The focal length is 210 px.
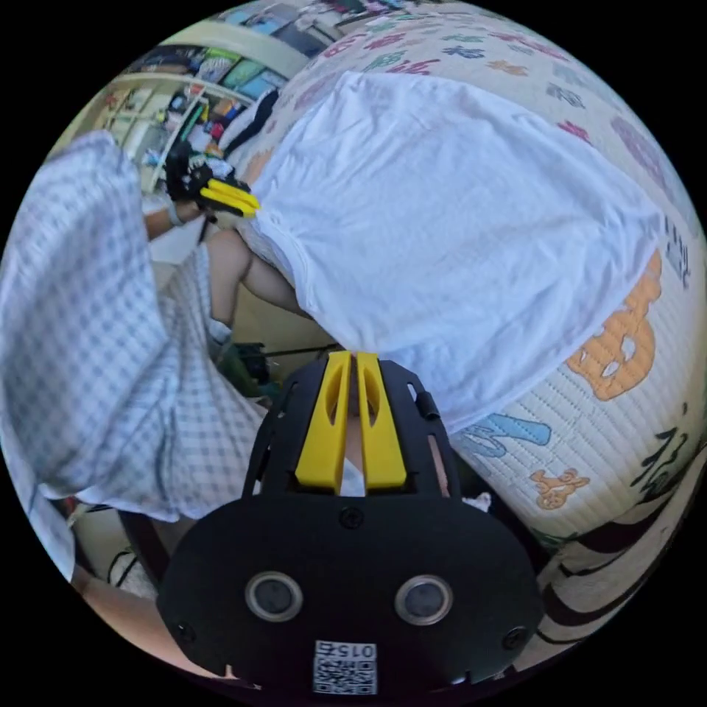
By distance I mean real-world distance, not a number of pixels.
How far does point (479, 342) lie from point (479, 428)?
0.087 meters

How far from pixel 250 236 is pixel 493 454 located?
2.038 feet

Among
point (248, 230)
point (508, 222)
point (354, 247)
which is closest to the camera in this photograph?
point (508, 222)

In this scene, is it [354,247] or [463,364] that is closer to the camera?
[463,364]

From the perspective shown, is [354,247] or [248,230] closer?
[354,247]

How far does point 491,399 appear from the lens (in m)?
0.169

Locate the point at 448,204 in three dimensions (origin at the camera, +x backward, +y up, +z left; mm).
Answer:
(-168, 161, -97)

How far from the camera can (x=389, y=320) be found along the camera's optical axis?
0.707 feet

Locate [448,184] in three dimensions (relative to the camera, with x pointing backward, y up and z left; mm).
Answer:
(-164, 189, -101)

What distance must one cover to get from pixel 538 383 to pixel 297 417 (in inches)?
7.79

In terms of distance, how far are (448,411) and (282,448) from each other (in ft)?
0.610

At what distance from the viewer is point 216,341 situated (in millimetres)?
416

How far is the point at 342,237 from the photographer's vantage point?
0.241 m

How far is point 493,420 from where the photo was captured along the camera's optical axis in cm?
17.1

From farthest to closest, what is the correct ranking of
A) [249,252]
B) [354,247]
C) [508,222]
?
1. [249,252]
2. [354,247]
3. [508,222]

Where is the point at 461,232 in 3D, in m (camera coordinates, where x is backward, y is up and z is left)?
(-0.167, 0.125, -0.104)

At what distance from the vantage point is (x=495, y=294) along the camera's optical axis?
16.0 cm

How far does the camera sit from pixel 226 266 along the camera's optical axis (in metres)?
0.454

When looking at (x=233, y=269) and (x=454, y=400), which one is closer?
(x=454, y=400)

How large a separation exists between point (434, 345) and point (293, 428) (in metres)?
0.166

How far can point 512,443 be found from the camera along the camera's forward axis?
0.158 m

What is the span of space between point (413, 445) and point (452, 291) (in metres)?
0.166

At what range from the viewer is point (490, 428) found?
0.173m
